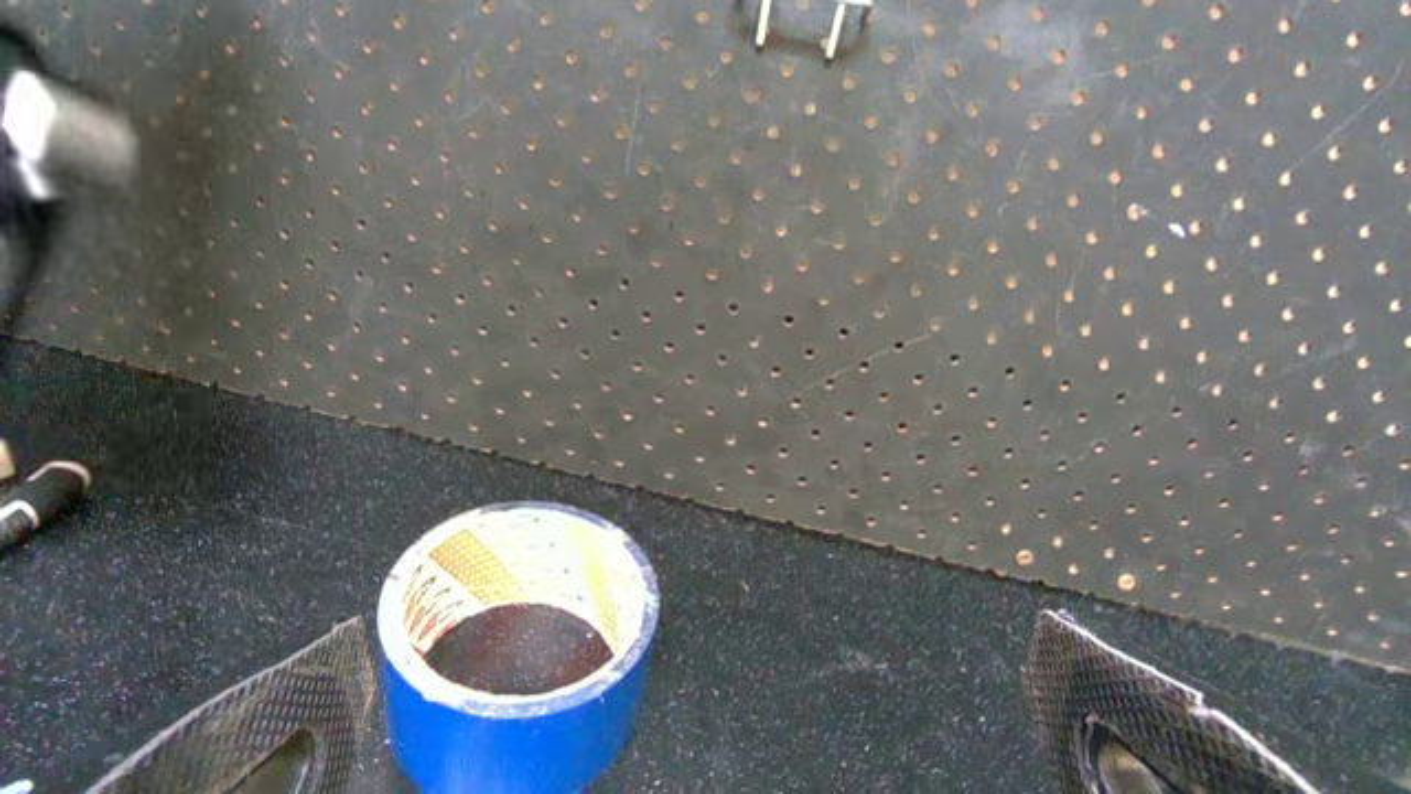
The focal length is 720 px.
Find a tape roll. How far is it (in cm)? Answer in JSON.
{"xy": [521, 552], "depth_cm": 27.0}
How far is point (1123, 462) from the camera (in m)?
0.337
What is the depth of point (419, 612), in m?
0.241
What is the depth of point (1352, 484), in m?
0.329
